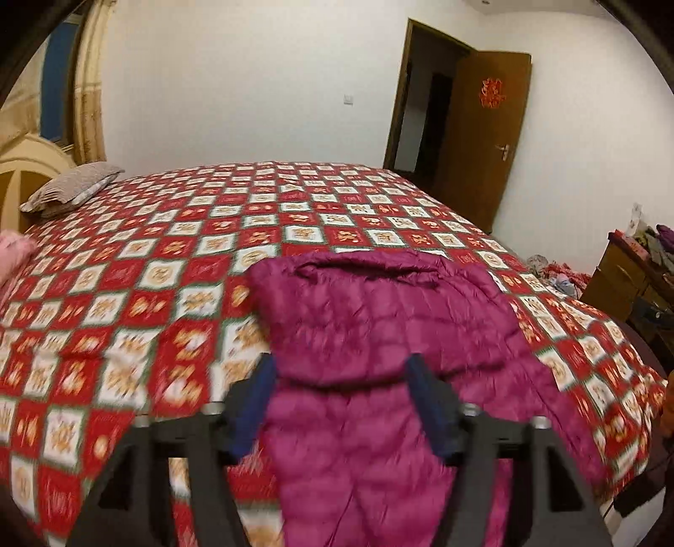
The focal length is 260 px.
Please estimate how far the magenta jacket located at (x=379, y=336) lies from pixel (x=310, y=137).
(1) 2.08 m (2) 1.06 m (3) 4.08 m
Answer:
1
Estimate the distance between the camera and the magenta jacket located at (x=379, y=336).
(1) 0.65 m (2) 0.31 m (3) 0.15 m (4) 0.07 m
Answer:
2
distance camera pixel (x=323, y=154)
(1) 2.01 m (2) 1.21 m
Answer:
1
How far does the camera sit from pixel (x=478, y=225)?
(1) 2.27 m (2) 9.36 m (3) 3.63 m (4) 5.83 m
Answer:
1
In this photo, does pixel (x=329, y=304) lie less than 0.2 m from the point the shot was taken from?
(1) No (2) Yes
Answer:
1
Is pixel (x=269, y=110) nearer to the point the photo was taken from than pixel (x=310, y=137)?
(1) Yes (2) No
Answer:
1
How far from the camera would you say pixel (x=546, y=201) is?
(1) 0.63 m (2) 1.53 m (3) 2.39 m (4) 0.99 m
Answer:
2
